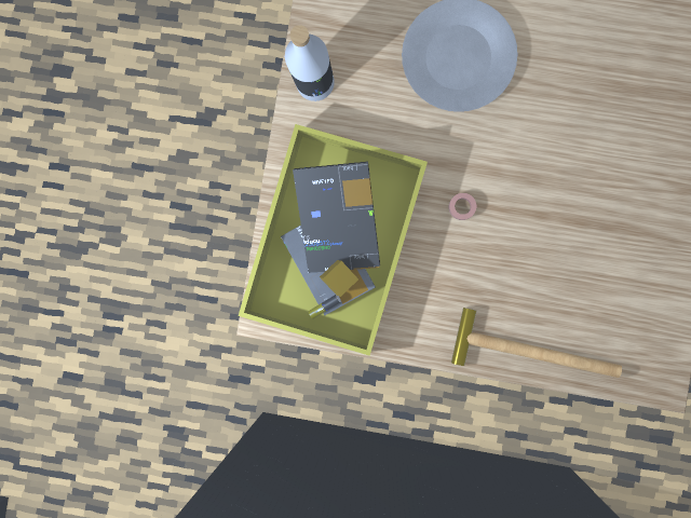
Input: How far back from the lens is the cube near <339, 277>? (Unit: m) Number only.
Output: 1.38
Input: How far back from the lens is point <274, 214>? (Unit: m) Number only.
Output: 1.44
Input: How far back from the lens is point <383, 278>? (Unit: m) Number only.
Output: 1.48
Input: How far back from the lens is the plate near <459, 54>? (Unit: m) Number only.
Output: 1.48
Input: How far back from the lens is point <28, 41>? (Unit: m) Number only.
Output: 2.27
